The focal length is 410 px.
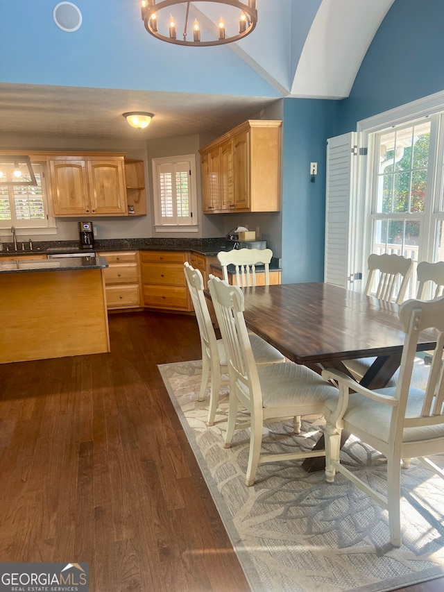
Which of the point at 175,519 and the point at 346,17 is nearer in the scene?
the point at 175,519

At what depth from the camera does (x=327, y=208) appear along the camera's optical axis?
410cm

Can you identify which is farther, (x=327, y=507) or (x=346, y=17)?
(x=346, y=17)

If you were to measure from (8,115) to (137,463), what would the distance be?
13.1 ft

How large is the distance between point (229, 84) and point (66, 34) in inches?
55.3

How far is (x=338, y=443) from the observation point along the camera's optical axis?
6.26 ft

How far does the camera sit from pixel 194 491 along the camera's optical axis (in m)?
1.98

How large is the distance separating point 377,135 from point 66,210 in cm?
413

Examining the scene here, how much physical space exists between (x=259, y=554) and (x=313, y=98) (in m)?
3.80

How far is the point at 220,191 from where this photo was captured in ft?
16.0

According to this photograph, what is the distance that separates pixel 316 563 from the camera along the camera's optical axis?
154cm

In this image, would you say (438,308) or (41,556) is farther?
(41,556)

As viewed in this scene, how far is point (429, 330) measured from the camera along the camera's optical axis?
1.89 meters

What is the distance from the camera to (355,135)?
364cm

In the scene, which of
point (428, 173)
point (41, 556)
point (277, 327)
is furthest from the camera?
point (428, 173)

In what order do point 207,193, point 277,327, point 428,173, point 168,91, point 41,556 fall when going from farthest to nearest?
point 207,193 > point 168,91 > point 428,173 > point 277,327 > point 41,556

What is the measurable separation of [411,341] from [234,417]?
46.5 inches

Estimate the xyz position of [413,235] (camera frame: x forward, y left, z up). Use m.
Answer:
(3.17, -1.49, 0.47)

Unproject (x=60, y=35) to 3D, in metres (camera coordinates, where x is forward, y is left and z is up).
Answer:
(3.29, 1.30, 2.10)

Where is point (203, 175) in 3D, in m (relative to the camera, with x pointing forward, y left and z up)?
(5.56, 0.25, 1.65)

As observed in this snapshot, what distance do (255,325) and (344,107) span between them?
2.82 meters

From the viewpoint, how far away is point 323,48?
354cm

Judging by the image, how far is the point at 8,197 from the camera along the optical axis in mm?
5758
